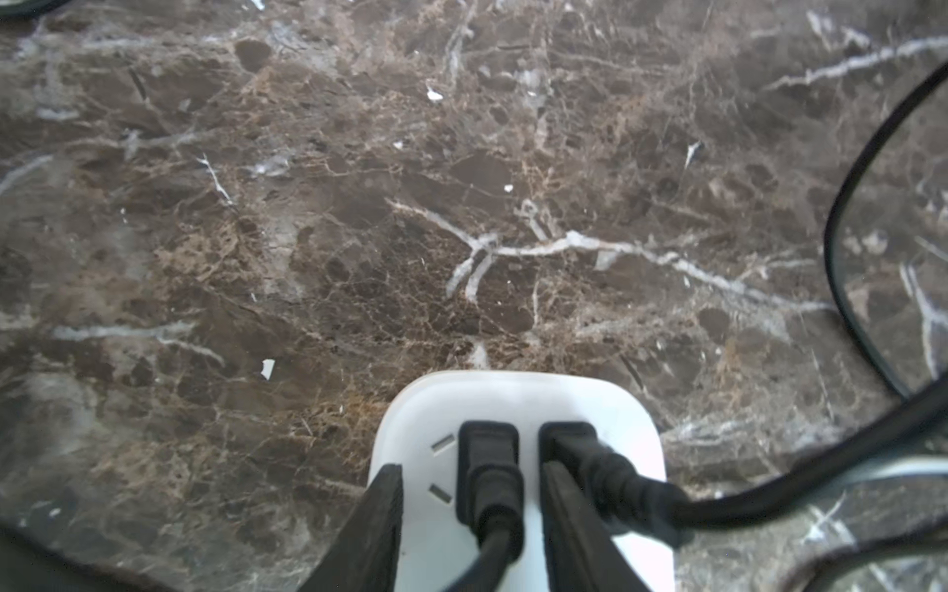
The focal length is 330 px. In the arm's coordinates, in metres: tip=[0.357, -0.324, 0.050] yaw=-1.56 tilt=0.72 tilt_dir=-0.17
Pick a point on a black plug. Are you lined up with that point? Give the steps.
Black plug: pixel (489, 490)
Where the gripper would land if lowered vertically: (470, 482)
Error right in the picture ≈ 0.002 m
Error up in the picture ≈ 0.002 m
Picture right, in the arm's axes = (cos(yaw), sin(yaw)) = (cos(-1.56), sin(-1.56)) = (0.011, -1.000)
Picture up, in the arm's axes = (-sin(yaw), cos(yaw)) = (1.000, 0.011)
Move = error right × picture right + error up × picture up = 0.002 × (0.011, -1.000) + 0.002 × (1.000, 0.011) = (0.002, -0.002) m
Target = tip + move = (0.357, -0.324) + (0.002, -0.002) = (0.359, -0.326) m
Length of the move = √(0.002² + (-0.002)²) = 0.003 m
Lined up (within 0.02 m)? 0.003 < 0.02, so yes
